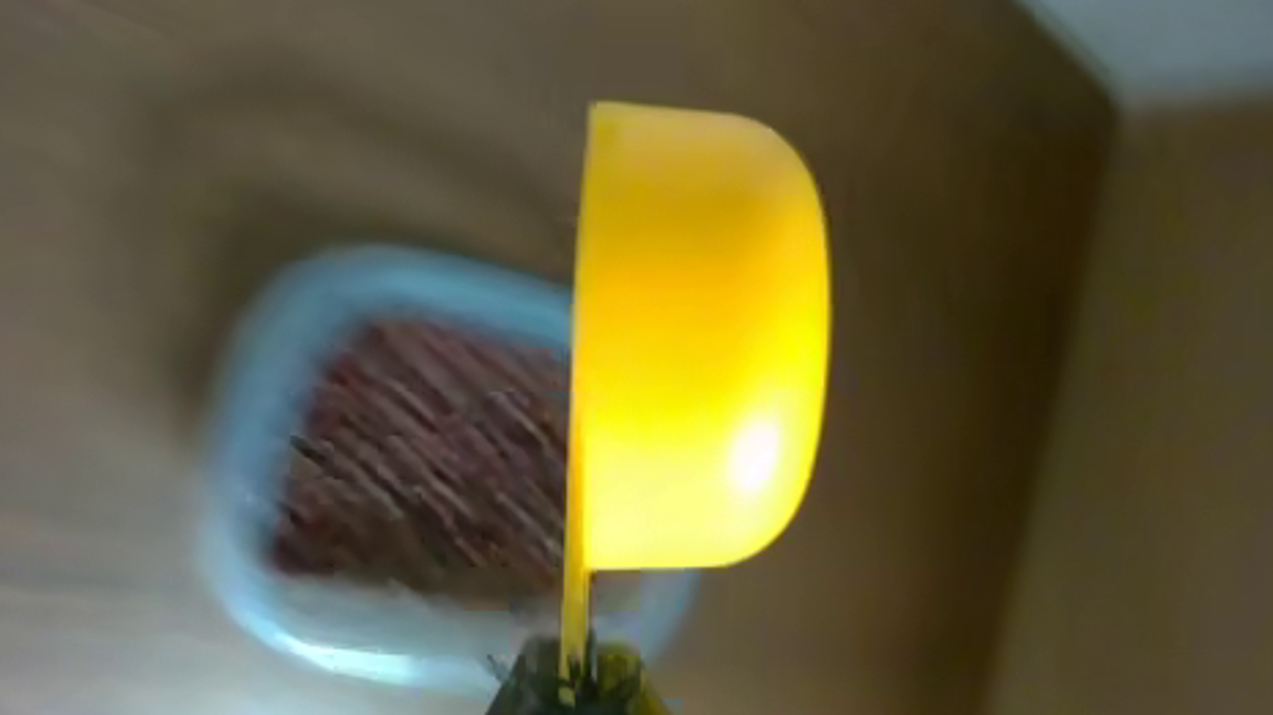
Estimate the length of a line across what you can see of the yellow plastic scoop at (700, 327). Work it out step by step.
True size ≈ 5.7 cm
Edge pixels: (691, 564), (709, 113)
Apparent size = √((709 - 691)² + (564 - 113)²) = 451 px
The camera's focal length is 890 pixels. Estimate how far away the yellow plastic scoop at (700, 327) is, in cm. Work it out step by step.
Depth = focal length × true size / apparent size = 890 × 5.7 / 451 = 11.2 cm
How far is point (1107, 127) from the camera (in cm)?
61.5
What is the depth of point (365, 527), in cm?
28.5
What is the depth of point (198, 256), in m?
0.287
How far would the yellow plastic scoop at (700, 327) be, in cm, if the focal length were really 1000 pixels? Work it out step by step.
Depth = focal length × true size / apparent size = 1000 × 5.7 / 451 = 12.6 cm
